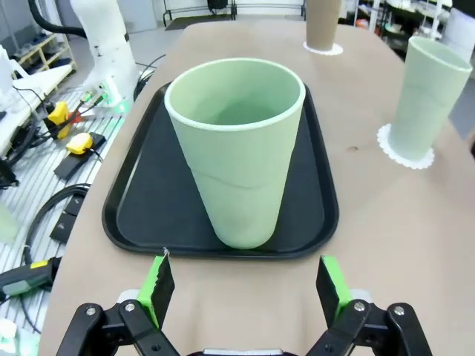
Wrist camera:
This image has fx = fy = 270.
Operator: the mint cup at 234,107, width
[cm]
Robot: Approx. 7.2 centimetres.
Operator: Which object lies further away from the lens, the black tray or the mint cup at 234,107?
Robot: The black tray.
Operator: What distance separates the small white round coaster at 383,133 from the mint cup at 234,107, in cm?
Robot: Approx. 26.6 centimetres.
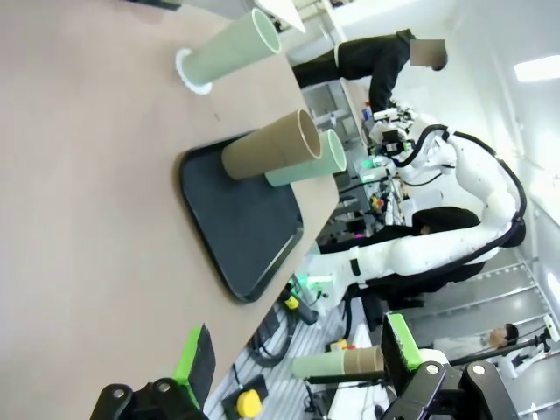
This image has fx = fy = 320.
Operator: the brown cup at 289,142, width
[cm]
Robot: Approx. 7.1 centimetres.
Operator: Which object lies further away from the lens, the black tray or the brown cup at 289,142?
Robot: The black tray.
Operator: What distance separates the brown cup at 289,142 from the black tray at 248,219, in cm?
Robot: Approx. 16.9 centimetres.
